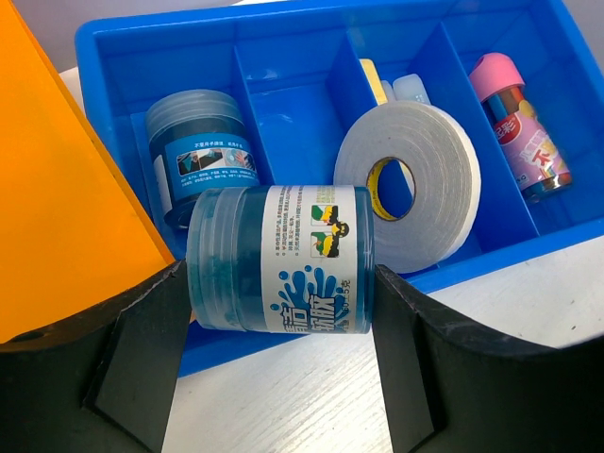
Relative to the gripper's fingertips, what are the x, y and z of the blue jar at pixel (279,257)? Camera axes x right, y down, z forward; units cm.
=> (0.0, -0.7, -1.8)
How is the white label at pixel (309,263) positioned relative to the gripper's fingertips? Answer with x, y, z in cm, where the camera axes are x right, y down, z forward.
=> (1.0, -0.5, -1.9)
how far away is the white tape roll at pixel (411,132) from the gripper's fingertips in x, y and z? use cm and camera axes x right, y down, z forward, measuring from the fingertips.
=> (7.5, -7.5, 7.0)
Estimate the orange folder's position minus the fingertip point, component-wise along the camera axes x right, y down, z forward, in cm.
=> (-8.7, -1.4, 0.8)
